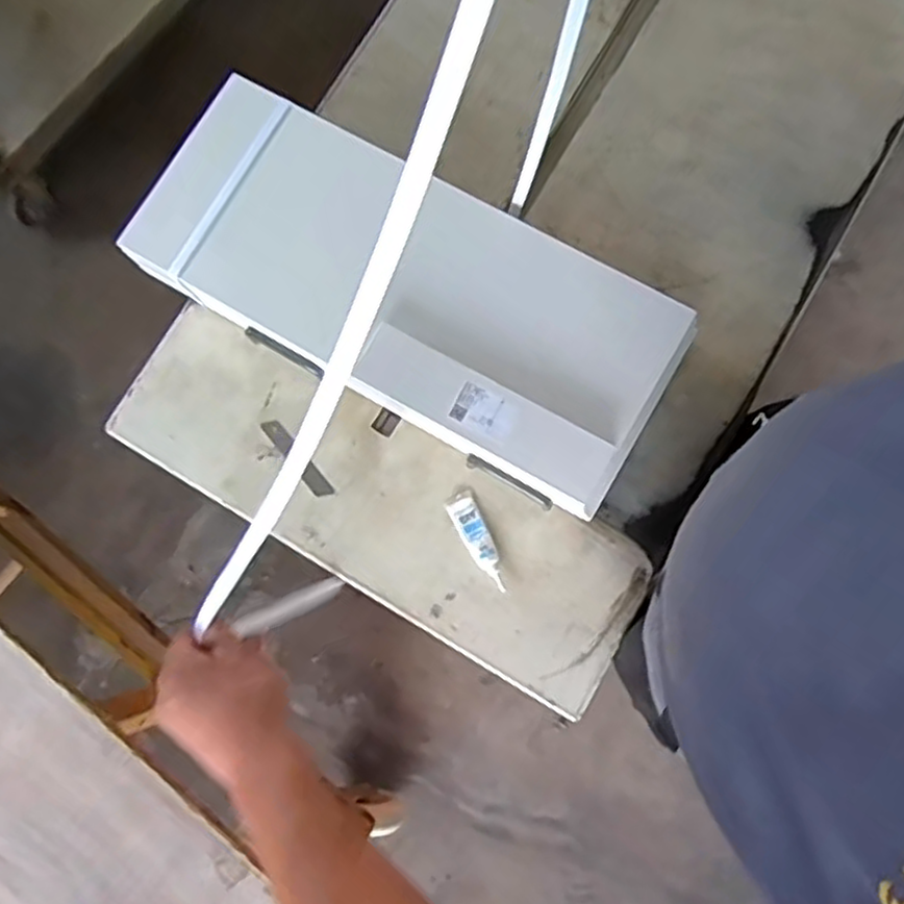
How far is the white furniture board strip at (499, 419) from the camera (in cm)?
65.7
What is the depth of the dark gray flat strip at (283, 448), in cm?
75.6
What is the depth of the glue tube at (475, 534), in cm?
71.7
